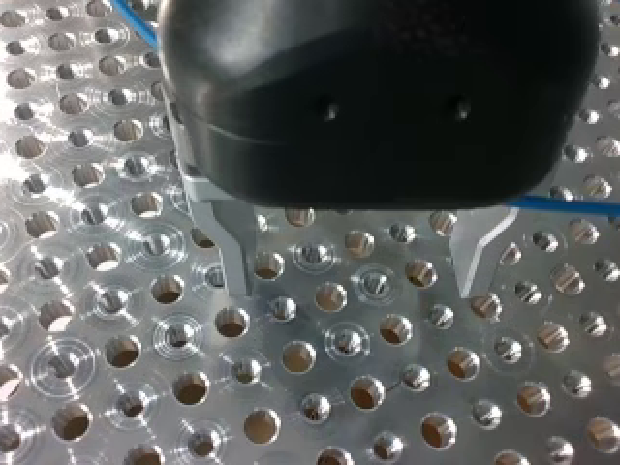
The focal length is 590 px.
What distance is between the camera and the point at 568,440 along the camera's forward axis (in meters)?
0.151

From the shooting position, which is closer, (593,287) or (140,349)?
(140,349)

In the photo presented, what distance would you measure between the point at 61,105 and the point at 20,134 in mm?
16

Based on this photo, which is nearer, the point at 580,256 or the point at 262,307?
the point at 262,307

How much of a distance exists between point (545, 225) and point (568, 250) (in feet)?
0.034

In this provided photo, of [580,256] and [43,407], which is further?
[580,256]

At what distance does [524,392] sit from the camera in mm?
158

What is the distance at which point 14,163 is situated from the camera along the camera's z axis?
0.577ft

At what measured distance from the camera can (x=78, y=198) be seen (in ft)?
0.566

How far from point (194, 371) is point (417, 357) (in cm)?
5.9

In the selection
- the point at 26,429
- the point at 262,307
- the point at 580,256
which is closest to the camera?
the point at 26,429

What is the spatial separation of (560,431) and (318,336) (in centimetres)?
6.8

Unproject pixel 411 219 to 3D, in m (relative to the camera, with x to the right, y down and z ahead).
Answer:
(0.031, -0.004, 0.181)

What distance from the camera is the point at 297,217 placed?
7.01 inches

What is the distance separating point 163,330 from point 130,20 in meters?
0.114

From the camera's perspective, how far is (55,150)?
0.180m

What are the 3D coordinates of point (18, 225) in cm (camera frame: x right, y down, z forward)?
(-8.1, -0.2, 16.6)

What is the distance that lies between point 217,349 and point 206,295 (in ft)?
0.052

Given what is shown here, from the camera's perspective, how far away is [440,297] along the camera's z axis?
16.8 centimetres

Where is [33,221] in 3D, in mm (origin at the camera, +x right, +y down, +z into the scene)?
(-78, -3, 168)

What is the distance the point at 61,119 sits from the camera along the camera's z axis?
18.6 centimetres

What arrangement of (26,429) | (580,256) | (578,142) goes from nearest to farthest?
(26,429), (580,256), (578,142)

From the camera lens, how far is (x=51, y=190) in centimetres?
17.3
